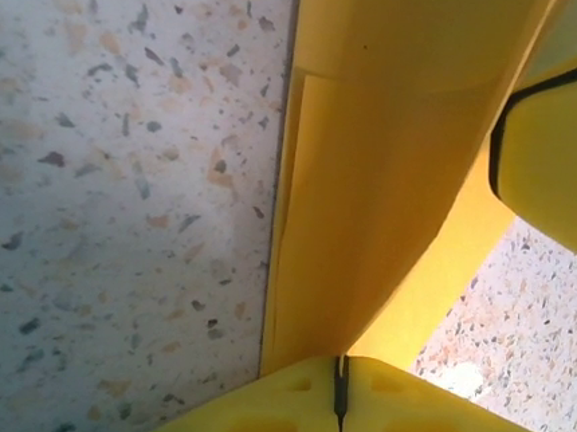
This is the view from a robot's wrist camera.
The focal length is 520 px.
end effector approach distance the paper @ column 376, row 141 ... 14 millimetres.
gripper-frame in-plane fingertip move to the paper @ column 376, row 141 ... Right by 5 millimetres / up by 41 millimetres.
